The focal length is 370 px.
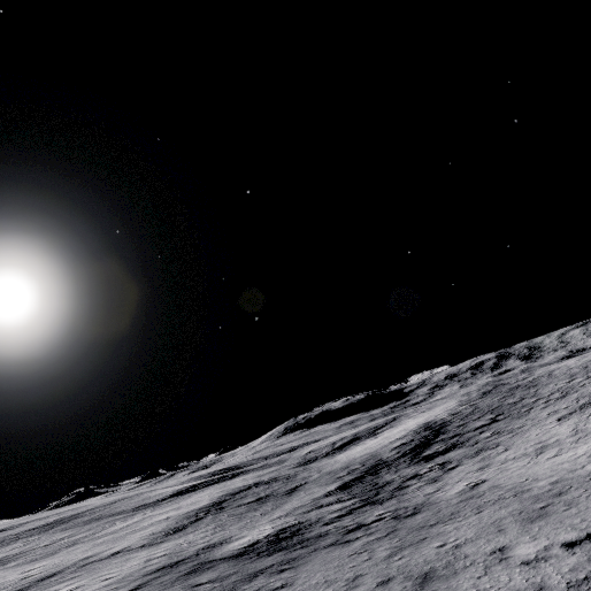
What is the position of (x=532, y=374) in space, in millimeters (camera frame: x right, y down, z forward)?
(32789, 11134, 48286)

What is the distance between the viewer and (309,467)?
38.8 m

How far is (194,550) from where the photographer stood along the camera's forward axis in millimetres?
18526

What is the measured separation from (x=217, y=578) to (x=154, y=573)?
4.96m

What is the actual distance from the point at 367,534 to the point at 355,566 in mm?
3028

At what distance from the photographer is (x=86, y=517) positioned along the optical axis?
50375mm

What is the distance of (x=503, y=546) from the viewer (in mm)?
9622

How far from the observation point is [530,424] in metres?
23.9

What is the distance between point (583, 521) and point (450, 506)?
18.5 ft

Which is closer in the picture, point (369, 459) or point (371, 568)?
point (371, 568)

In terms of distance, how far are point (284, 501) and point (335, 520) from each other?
8.96 m

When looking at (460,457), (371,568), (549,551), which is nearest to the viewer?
(549,551)

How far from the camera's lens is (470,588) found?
8.16m

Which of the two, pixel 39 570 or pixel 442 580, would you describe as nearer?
pixel 442 580

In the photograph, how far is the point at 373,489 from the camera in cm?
2151

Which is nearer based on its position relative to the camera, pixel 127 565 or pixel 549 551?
pixel 549 551

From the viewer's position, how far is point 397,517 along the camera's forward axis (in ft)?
48.9

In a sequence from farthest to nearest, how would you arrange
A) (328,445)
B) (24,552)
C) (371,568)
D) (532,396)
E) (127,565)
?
(328,445), (24,552), (532,396), (127,565), (371,568)

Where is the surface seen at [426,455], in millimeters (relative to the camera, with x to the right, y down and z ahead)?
(9366, 11550, 25307)

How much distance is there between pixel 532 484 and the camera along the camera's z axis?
45.0ft

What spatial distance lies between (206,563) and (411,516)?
29.1 feet

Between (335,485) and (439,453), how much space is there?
7622 mm

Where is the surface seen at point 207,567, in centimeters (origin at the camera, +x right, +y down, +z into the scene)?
(-353, 1126, 1510)
